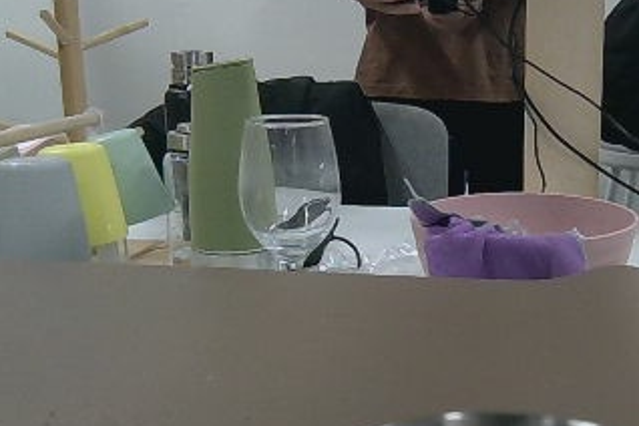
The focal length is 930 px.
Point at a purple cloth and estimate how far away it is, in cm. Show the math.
Pixel: (485, 252)
Endpoints: (424, 245), (583, 252)
Span in pixels = √((583 - 424)² + (252 - 245)²) = 159 px
Actual span ≈ 12.3 cm
Depth = focal length × actual span / span in pixels = 930 × 12.3 / 159 = 71.9 cm
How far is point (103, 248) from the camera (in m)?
0.81
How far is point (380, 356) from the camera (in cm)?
47.2
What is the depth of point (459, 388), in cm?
43.1
